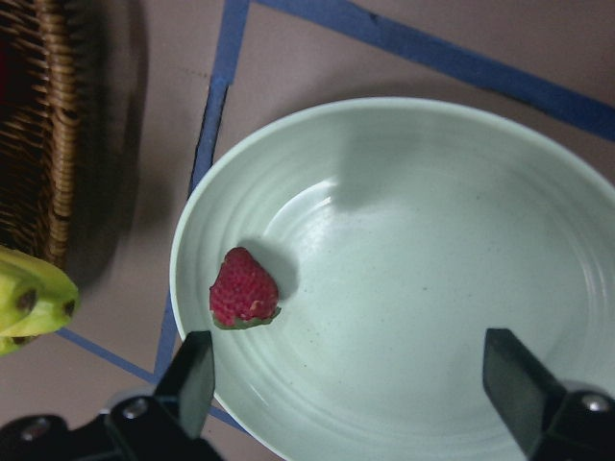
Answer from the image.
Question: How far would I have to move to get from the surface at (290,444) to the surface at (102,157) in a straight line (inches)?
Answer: around 6.8 in

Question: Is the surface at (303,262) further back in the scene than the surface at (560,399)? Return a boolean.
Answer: true

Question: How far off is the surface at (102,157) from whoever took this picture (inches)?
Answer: around 8.5 in

